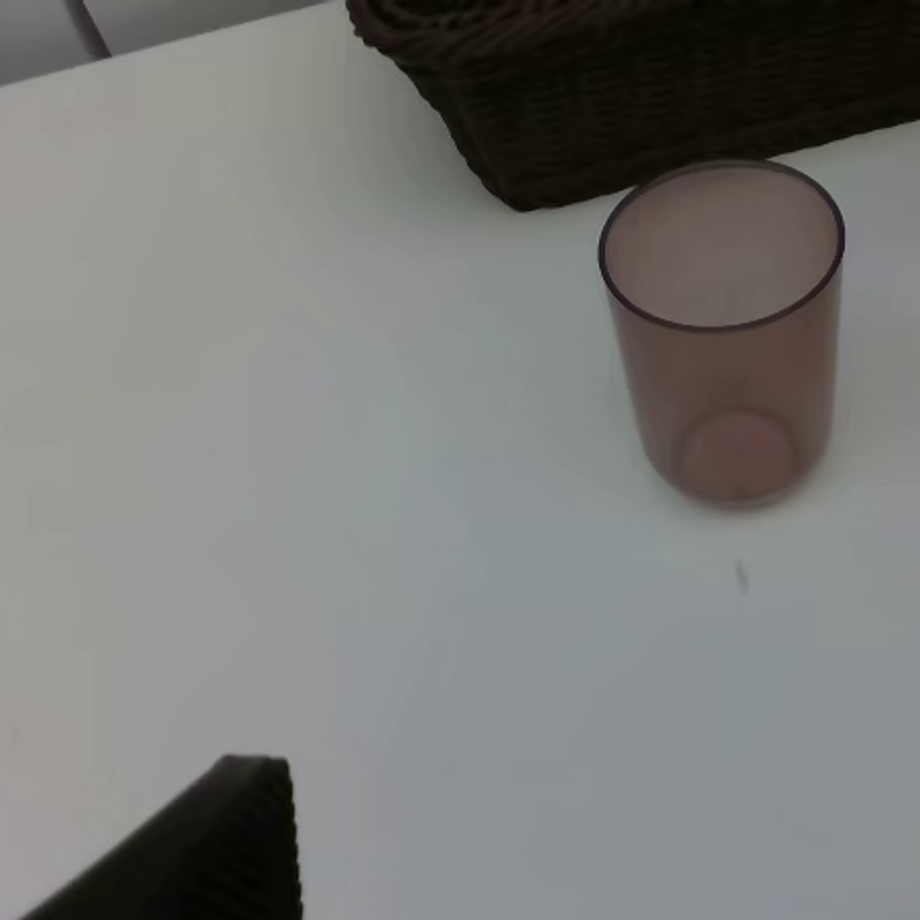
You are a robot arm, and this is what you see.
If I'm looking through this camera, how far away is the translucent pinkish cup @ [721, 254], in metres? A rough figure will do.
Maybe 0.37 m.
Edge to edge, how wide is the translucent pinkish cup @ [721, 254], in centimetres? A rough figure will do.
6 cm
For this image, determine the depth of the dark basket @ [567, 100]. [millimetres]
It's roughly 437 mm from the lens.
